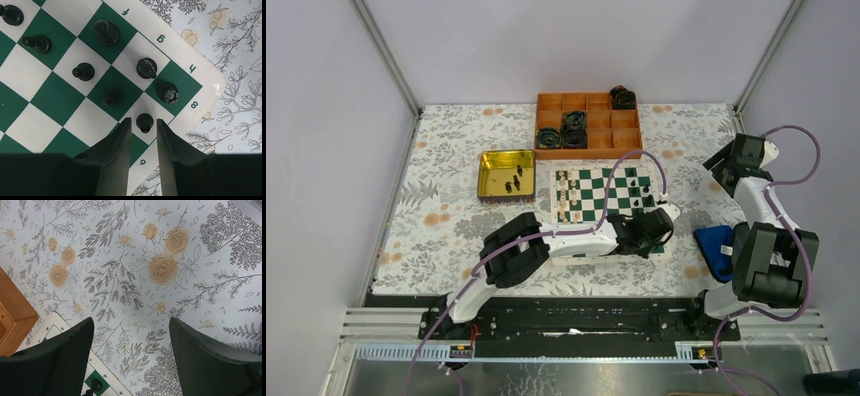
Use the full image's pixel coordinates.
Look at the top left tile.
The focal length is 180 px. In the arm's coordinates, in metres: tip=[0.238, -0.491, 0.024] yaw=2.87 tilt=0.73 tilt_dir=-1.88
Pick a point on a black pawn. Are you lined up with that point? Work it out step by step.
Black pawn: pixel (144, 121)
Where the gripper would land, going straight down: (144, 119)
Offset right in the image: about 0.000 m
Offset up in the image: about -0.002 m
Image right, in the arm's axes = (cos(yaw), sin(yaw)) = (cos(2.87), sin(2.87)) = (-0.963, 0.268)
Image up, in the arm's axes = (-sin(yaw), cos(yaw)) = (-0.268, -0.963)
Move = offset right * image right + offset up * image up = 0.000 * (-0.963, 0.268) + (-0.002) * (-0.268, -0.963) = (0.001, 0.002) m
Goal = tip + move = (0.238, -0.491) + (0.001, 0.002) = (0.239, -0.489) m
Distance to move = sqrt(0.001^2 + 0.002^2) = 0.002 m
Lined up (within 0.02 m)? 0.002 < 0.02, so yes
